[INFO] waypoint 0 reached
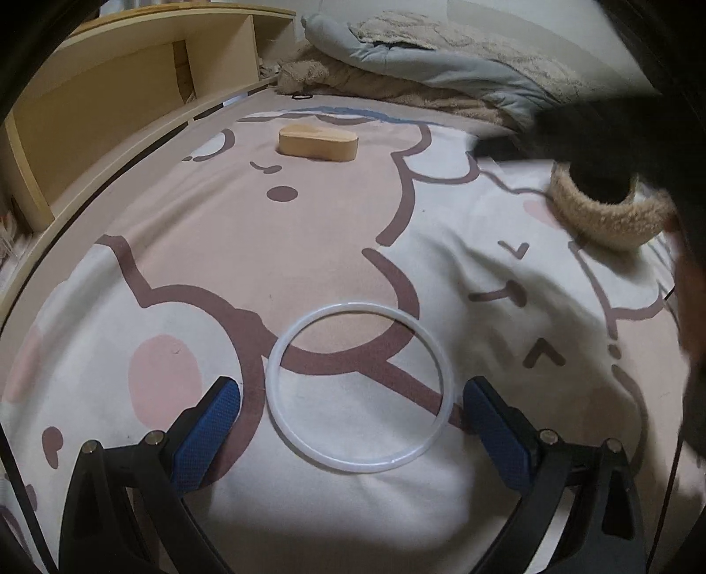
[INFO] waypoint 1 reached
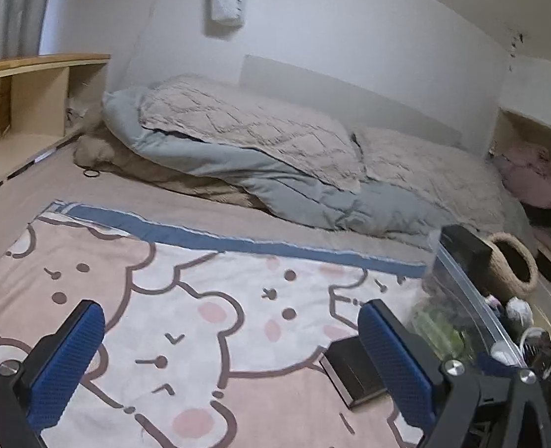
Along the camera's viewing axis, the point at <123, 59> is 100.1 centimetres out.
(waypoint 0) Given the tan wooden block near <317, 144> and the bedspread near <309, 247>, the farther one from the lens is the tan wooden block.
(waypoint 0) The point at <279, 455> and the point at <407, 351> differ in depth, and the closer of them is the point at <279, 455>.
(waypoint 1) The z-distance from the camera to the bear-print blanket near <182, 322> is 42.8 centimetres.
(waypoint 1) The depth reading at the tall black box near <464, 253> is 40.0 centimetres.
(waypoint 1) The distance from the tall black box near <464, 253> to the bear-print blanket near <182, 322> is 44.3 centimetres.
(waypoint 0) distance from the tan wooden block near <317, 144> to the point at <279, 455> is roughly 26.1 centimetres
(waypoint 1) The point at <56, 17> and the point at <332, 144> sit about 128.3 centimetres from each other.
